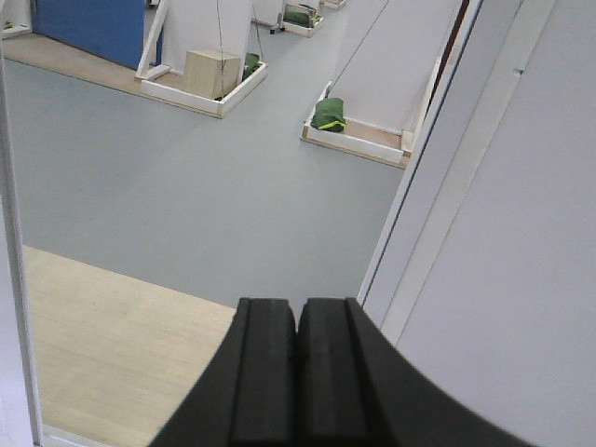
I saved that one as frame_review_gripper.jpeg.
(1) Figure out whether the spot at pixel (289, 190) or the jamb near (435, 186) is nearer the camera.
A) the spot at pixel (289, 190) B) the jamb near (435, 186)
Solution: B
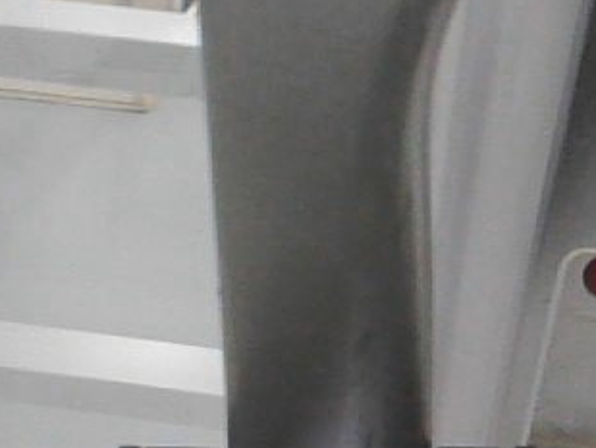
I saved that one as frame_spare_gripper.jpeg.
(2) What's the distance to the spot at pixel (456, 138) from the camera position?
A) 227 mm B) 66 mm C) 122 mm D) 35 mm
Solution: A
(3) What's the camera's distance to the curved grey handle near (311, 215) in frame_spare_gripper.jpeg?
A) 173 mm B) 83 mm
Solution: B
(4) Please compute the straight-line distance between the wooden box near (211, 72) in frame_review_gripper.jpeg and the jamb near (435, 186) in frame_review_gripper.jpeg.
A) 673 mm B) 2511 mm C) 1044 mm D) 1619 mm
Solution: B
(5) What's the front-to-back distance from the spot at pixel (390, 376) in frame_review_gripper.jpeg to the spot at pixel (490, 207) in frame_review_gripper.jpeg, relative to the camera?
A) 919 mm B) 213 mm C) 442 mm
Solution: C
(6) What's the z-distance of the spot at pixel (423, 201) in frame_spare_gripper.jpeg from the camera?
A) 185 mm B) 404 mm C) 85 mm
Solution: C
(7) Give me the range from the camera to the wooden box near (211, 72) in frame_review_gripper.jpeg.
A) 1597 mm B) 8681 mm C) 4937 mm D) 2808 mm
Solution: D
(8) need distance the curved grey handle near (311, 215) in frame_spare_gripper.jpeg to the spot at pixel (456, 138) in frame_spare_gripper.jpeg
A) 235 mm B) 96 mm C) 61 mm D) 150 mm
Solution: D
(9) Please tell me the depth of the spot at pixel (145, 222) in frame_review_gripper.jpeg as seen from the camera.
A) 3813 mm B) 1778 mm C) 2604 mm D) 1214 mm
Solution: B
